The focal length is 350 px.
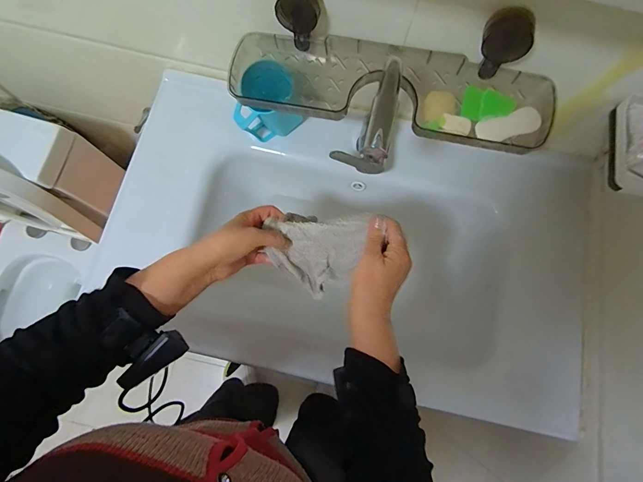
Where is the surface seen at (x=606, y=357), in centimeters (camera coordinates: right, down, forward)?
(43.5, 17.7, 53.5)

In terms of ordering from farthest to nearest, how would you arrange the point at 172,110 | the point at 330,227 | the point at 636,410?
the point at 172,110, the point at 636,410, the point at 330,227

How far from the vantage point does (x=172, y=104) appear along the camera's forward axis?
24.54 inches

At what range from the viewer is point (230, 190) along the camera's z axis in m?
0.652

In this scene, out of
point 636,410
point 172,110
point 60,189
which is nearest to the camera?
point 636,410

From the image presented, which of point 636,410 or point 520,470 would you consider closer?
point 636,410

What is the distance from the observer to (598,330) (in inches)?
21.75

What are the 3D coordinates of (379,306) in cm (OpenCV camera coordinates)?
(6.4, 7.2, 38.5)

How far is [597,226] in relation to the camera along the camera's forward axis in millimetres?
603

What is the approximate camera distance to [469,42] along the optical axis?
46.7cm

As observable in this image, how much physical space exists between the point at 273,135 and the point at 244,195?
122 mm

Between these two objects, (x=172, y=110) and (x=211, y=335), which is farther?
(x=172, y=110)

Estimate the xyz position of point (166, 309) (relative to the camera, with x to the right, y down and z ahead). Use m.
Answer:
(-0.171, 0.075, 0.388)

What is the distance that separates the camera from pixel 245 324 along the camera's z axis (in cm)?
56.5

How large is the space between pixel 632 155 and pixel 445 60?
0.911 feet

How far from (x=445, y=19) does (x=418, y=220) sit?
331 millimetres

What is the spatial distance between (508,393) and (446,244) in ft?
0.878

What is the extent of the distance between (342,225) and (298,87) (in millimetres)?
230

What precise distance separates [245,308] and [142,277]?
22.0 cm

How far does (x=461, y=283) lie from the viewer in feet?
2.119

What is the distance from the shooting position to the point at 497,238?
63.1 cm

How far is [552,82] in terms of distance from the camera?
1.520ft

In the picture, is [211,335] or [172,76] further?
[172,76]
